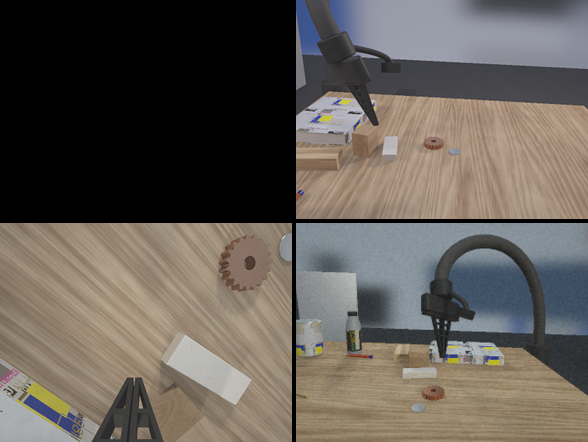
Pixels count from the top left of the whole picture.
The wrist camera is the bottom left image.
[INFO] left or right from the gripper to the gear @ <252, 261>: right
[INFO] alignment offset from the gripper's centerline to the coin @ <285, 247>: 5.5 inches right, then 3.2 inches up
[INFO] measured depth of the coin @ <285, 247>: 6.6 inches
[INFO] the gear @ <252, 261> forward separation from the fingertips along the gripper's pointing direction: 3.0 inches
